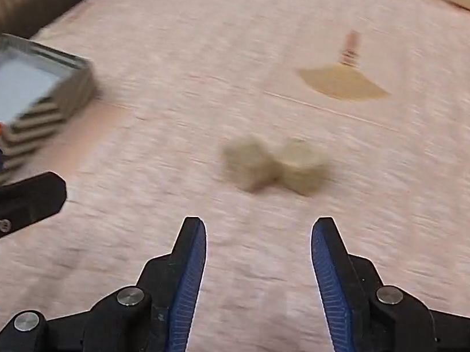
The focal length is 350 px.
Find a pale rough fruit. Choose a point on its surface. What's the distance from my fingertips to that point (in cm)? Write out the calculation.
Where the fingertips would meet: pixel (255, 236), depth: about 12.9 cm
Pale rough fruit: pixel (251, 167), depth: about 19.2 cm
Ahead = object depth - fingertip depth = 19.2 - 12.9 = 6.3 cm
Right of the fingertips: about -0.2 cm
Down from the fingertips: about -2.1 cm
Distance = sqrt(ahead^2 + right^2 + down^2) = sqrt(6.3^2 + (-0.2)^2 + (-2.1)^2) = 6.6 cm
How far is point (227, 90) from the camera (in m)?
0.273
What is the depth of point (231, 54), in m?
0.310
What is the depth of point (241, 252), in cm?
17.7
